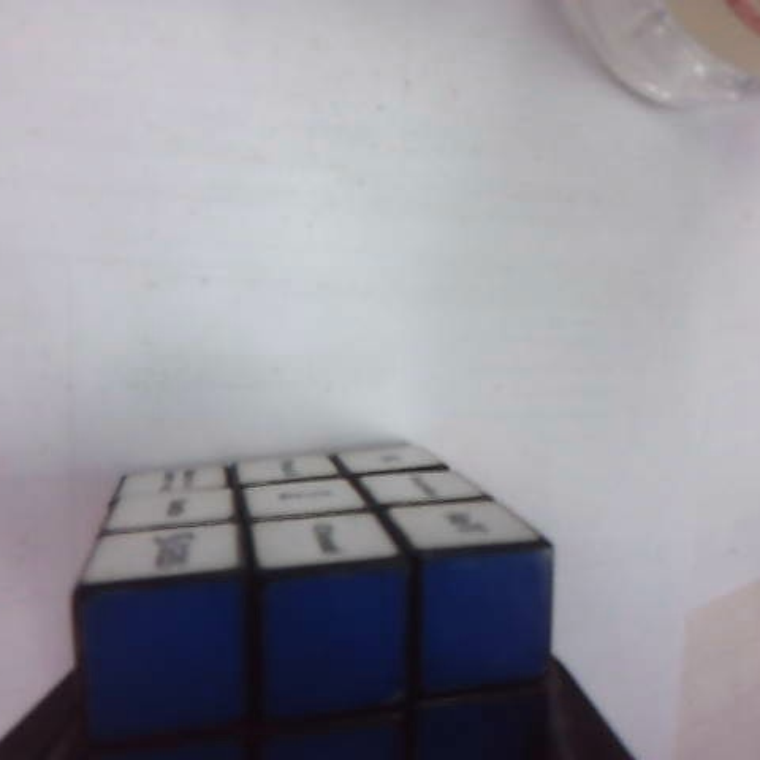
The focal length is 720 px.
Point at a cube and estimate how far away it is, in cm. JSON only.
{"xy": [483, 566], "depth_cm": 8.7}
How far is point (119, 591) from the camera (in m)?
0.08
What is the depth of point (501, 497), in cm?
15.1
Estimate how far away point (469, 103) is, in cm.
13.7
